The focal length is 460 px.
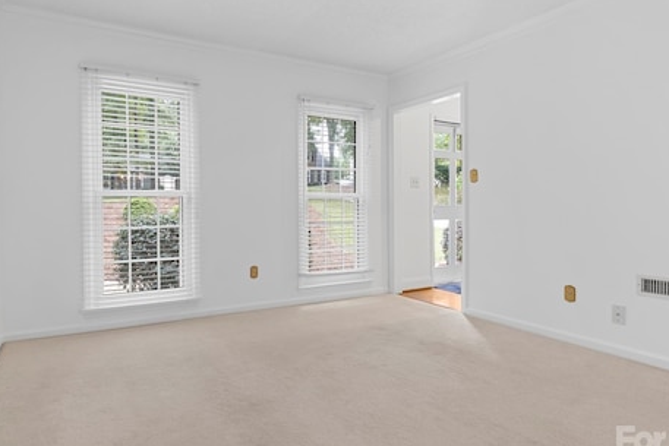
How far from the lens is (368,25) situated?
3909 mm

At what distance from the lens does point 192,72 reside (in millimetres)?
4173

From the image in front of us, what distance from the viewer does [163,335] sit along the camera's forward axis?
367 cm

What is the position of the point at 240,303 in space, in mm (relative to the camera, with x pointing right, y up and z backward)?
(-934, -786, -4514)

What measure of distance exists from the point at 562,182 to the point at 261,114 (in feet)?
9.10

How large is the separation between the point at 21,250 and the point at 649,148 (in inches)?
182

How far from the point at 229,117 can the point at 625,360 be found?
3.73m

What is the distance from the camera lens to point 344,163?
5281mm

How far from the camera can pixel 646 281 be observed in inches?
129

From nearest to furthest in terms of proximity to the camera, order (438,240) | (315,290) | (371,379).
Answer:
1. (371,379)
2. (315,290)
3. (438,240)

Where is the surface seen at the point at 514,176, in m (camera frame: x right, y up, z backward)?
(1.54, 0.41, -4.10)

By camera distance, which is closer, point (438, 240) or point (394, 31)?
point (394, 31)

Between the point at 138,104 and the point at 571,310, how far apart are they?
394 cm

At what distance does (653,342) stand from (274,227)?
3.16m

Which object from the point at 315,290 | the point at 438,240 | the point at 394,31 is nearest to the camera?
the point at 394,31

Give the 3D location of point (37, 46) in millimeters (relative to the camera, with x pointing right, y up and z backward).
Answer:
(-2377, 1416, -3432)

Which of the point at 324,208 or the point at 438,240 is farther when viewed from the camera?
the point at 438,240

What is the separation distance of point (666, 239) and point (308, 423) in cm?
260

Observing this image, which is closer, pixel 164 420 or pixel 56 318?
pixel 164 420

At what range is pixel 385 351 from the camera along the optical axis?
11.2ft

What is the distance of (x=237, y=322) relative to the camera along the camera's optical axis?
4120mm

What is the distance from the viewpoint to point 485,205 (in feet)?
14.3

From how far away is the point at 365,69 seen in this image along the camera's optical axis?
522 centimetres
